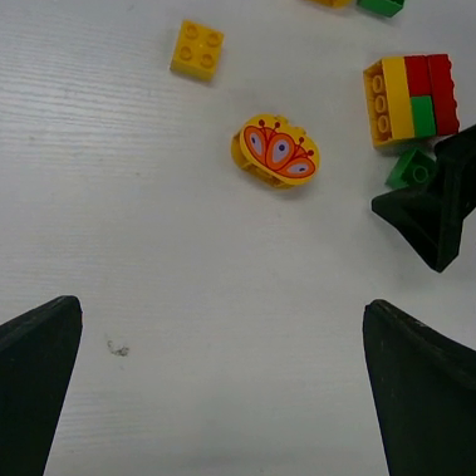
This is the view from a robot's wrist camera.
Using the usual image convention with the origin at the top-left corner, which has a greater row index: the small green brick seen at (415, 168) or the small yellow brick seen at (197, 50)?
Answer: the small green brick
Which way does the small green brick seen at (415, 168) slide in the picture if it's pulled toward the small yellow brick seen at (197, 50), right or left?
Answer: left
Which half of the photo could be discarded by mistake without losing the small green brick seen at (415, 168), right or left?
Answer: left
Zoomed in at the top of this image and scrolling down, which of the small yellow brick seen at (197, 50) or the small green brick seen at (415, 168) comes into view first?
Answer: the small yellow brick
